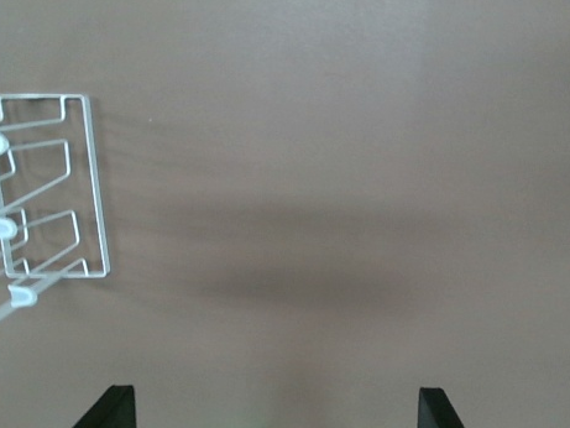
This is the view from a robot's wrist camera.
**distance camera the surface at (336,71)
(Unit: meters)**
Approximately 0.546 m.

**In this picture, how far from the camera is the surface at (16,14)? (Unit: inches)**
Looks like 22.0 in.

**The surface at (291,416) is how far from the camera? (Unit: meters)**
The depth is 0.674 m.

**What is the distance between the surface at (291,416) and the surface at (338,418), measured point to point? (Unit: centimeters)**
Somewhere around 6.6 cm.

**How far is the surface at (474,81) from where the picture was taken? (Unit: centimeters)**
It's about 53.5 cm away.

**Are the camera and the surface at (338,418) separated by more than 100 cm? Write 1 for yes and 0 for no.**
0

